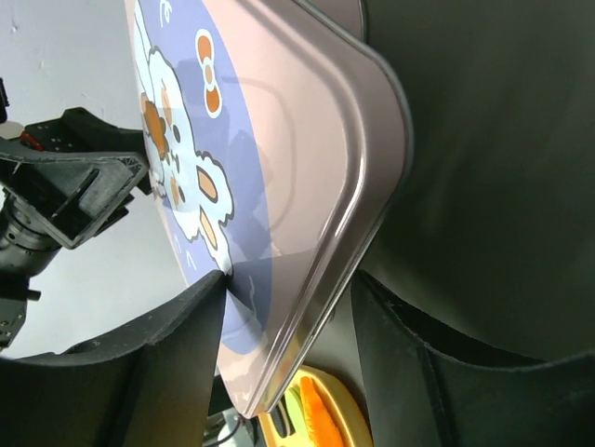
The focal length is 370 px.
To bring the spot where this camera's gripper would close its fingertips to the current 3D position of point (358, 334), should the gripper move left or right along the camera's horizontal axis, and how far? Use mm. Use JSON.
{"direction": "right", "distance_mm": 26}

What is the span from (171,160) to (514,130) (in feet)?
0.459

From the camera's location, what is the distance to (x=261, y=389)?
0.460 feet

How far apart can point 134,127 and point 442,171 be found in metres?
0.663

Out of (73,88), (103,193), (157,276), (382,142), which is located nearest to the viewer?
(382,142)

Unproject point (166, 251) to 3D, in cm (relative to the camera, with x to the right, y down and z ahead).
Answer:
(-29.7, 5.7, 82.8)

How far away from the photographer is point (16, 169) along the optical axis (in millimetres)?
249

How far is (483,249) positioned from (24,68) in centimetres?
68.8

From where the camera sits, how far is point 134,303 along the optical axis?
865 mm

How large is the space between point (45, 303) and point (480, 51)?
91.3 centimetres

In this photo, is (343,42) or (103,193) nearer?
(343,42)

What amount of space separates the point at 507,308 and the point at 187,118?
0.399ft

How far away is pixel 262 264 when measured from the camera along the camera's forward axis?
0.110 metres

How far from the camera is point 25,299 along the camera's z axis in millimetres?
338

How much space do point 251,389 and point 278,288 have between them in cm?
6.5

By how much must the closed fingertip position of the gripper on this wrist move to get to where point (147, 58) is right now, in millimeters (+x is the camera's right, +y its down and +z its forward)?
(-64, -96, 14)

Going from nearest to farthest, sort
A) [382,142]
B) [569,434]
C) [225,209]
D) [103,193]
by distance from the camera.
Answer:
[569,434] < [382,142] < [225,209] < [103,193]

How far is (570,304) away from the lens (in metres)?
0.081

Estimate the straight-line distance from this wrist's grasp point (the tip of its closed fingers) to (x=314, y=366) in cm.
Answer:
13.4

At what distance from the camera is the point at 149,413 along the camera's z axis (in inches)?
2.69

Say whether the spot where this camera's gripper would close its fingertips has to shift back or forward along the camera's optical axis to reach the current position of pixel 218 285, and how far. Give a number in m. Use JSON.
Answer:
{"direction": "back", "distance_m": 0.021}

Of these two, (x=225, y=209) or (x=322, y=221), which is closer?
(x=322, y=221)

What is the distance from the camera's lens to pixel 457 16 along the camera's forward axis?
0.089 m

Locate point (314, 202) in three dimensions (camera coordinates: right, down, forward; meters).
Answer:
(0.004, -0.005, 0.080)

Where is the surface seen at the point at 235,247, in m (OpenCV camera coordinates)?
(-0.021, 0.007, 0.124)

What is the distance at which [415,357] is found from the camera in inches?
2.89
